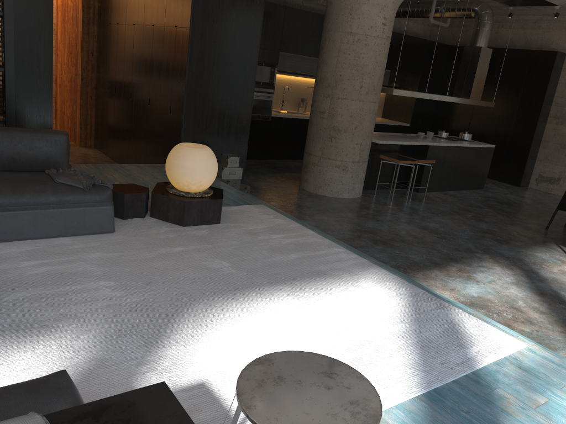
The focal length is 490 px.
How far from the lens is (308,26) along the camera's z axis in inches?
388

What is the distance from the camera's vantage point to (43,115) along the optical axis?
200 inches

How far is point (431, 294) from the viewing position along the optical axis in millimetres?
3543

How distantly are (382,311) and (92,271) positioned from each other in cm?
188

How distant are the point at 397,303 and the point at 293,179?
5624 millimetres

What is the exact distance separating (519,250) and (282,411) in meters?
5.94

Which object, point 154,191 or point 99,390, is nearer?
point 99,390

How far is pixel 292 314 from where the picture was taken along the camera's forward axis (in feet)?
9.68

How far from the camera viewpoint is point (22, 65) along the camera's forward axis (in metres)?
4.84

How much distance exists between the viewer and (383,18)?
725 centimetres

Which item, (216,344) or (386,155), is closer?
(216,344)

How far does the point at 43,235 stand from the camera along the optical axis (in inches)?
139

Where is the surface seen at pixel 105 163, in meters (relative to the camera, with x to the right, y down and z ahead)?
(-2.90, -0.80, 8.01)

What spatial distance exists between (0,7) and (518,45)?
425 inches

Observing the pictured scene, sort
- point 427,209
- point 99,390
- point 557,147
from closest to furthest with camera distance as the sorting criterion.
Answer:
point 99,390, point 427,209, point 557,147

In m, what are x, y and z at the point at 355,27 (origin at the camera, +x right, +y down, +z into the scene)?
(1.07, -2.72, 7.20)

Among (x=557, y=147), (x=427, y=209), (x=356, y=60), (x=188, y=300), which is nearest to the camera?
(x=188, y=300)

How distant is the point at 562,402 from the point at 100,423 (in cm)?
225

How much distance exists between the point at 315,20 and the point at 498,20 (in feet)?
16.5

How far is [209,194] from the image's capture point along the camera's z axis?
14.4 feet

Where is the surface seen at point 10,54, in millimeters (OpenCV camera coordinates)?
(-2640, -1525, 4754)

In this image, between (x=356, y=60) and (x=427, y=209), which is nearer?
(x=356, y=60)

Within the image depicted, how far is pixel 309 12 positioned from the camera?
9759 millimetres
